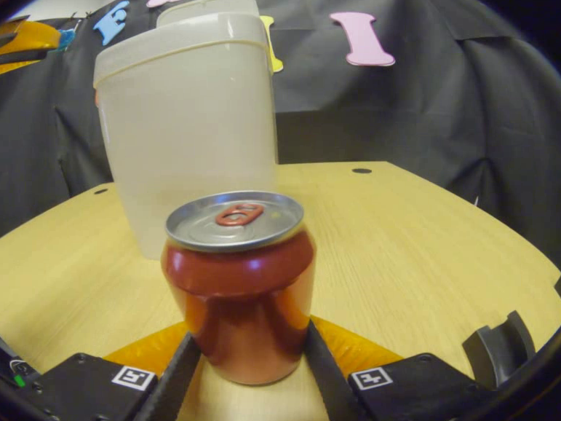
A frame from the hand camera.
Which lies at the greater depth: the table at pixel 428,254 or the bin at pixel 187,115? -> That's the table.
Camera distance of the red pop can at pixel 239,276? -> It's 7.6 cm away.
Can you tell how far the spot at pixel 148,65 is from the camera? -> It's 15.8 cm away.
